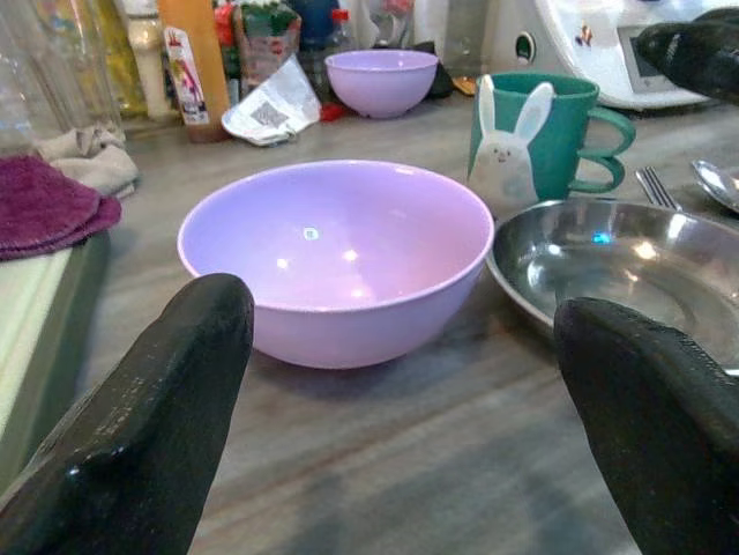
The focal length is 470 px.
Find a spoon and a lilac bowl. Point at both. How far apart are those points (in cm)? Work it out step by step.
Spoon: at (716, 183), depth ~ 35.5 cm
Lilac bowl: at (334, 256), depth ~ 27.0 cm
Offset in the image plane ~ 28.8 cm
Depth offset = 35.5 - 27.0 = 8.5 cm
Distance = sqrt(offset in the image plane**2 + depth offset**2) = sqrt(28.8**2 + 8.5**2) = 30.0 cm
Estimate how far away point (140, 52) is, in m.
0.52
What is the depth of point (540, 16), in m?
0.54
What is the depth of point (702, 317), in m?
0.24
